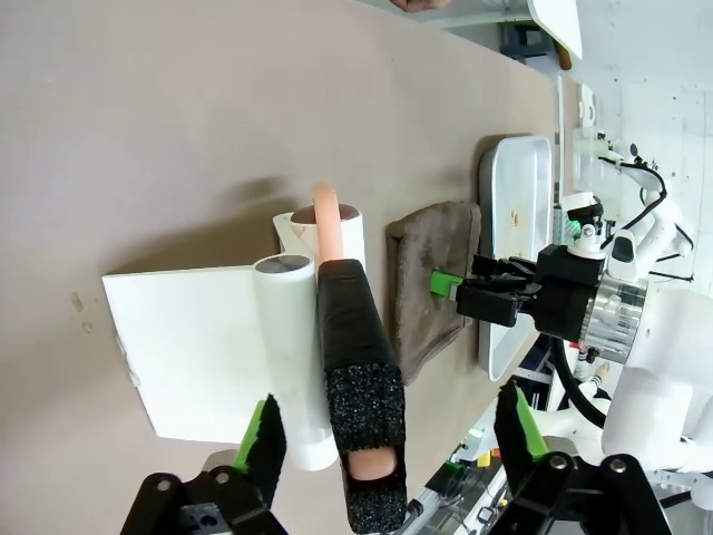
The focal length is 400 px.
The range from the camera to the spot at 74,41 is 137 mm.
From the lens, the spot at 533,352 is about 2121 mm away.
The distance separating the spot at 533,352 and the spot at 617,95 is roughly 2259 mm.
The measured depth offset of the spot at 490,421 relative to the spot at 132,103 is 683 mm.
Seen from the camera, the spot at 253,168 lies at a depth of 240 mm.
